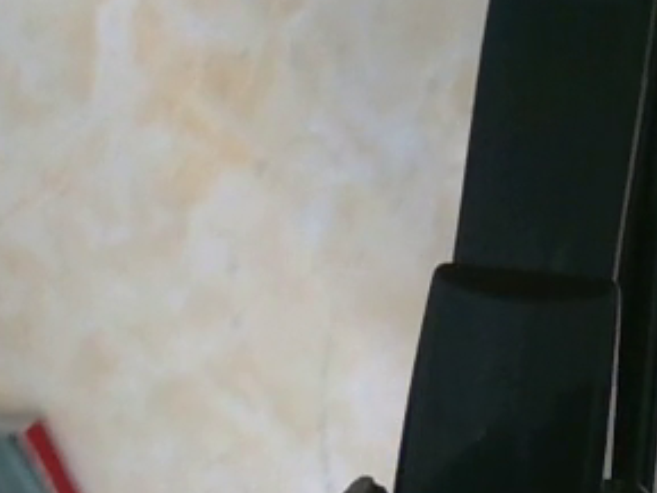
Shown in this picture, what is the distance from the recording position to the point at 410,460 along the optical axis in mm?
127

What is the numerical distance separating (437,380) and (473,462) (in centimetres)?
1.2

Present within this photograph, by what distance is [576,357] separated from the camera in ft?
0.41

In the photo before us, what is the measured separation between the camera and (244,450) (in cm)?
31.0

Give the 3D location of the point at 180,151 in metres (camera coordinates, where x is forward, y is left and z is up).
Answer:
(0.272, 0.036, 0.024)

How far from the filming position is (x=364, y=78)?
0.759ft

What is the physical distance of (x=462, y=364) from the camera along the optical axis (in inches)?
4.96

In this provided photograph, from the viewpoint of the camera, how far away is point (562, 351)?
12.4cm

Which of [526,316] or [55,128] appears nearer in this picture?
[526,316]

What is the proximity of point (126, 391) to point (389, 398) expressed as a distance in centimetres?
10.1

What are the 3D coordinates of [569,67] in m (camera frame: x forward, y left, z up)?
(0.137, -0.034, 0.025)

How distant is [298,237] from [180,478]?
4.47 inches

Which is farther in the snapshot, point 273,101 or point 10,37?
point 10,37

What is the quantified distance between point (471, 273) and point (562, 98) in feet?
0.09

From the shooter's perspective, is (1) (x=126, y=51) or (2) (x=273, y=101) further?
(1) (x=126, y=51)

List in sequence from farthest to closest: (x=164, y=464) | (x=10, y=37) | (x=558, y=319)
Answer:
1. (x=164, y=464)
2. (x=10, y=37)
3. (x=558, y=319)

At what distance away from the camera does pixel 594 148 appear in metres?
0.13

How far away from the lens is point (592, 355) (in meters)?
0.12

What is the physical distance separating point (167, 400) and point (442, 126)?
0.469 ft

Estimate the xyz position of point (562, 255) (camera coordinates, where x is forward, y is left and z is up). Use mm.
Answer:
(133, -32, -1)

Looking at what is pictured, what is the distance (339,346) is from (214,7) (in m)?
0.09

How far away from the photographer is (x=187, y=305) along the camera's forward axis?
0.30 metres

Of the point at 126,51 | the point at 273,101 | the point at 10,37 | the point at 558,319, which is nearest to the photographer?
the point at 558,319
